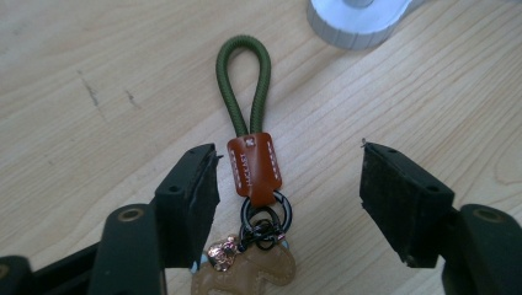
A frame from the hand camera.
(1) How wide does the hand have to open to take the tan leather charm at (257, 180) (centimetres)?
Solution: It measures about 2.4 centimetres.
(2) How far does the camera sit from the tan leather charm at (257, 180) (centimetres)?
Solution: 14.3 centimetres from the camera.
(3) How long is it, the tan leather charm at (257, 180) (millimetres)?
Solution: My estimate is 39 millimetres.
